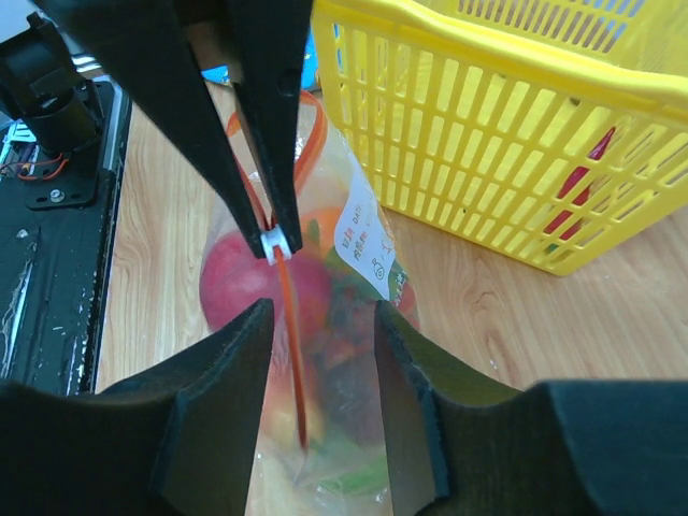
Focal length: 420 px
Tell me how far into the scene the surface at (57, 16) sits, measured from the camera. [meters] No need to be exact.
0.08m.
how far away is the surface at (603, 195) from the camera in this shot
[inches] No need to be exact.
12in.
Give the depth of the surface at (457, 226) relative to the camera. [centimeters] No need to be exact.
42cm.
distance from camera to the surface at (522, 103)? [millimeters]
262mm.
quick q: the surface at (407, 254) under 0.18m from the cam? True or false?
False.
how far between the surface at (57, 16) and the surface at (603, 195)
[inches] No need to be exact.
13in.
